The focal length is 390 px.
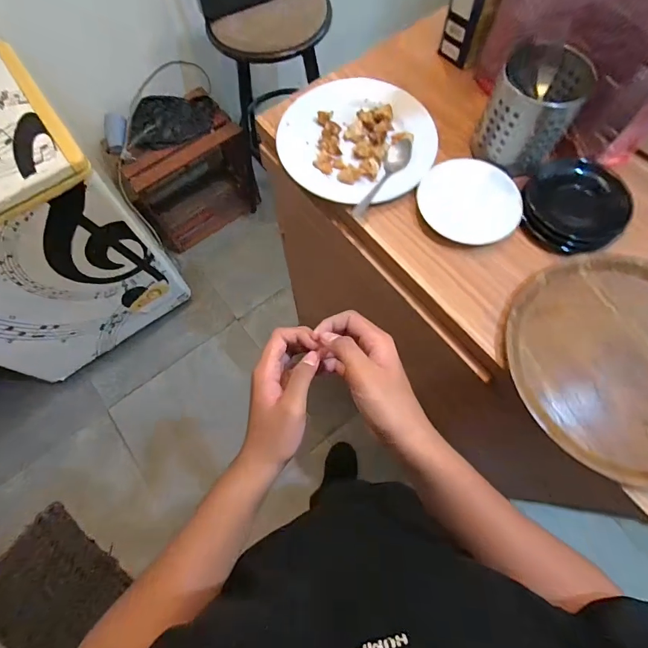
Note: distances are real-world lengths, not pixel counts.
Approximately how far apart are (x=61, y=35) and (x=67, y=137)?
1584 mm

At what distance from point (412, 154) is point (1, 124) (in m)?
0.95

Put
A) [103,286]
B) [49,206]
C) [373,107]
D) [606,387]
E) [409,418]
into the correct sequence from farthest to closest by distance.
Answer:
[103,286] → [49,206] → [373,107] → [606,387] → [409,418]

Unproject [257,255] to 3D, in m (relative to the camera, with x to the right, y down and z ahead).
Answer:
(-0.289, -0.297, 1.672)

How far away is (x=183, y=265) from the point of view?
5.387 feet

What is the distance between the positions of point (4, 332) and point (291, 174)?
106.9cm

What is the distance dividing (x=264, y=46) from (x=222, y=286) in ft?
2.83

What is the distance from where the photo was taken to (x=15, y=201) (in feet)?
2.84

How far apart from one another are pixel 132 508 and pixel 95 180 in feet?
3.61

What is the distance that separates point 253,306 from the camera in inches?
64.82

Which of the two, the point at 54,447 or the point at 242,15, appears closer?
the point at 242,15

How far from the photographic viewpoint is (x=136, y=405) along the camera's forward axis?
5.027ft

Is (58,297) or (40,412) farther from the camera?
(40,412)

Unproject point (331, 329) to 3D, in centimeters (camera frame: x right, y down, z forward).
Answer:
(0.8, 0.5, 39.6)

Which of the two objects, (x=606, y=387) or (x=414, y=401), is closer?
(x=414, y=401)

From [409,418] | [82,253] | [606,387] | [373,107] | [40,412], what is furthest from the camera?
[40,412]

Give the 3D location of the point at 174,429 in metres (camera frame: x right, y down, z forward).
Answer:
(-0.582, 0.408, 1.500)

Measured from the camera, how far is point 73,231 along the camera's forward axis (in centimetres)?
100.7

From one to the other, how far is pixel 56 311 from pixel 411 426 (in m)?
1.27

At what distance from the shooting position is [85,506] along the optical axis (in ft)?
4.56

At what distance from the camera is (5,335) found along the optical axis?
114.5 centimetres

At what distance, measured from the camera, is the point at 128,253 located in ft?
3.90

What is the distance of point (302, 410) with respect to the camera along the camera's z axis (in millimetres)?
364
